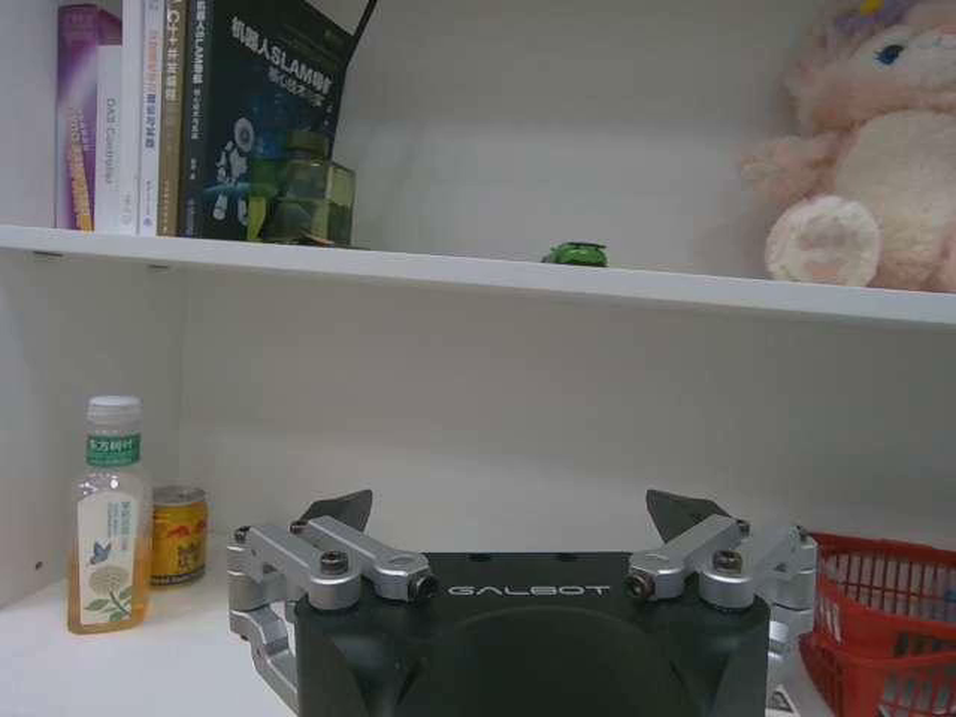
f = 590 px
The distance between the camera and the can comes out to 23.2in.
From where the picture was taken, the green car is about 17.5in away.
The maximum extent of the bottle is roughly 8.0in.
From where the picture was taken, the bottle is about 19.4in away.
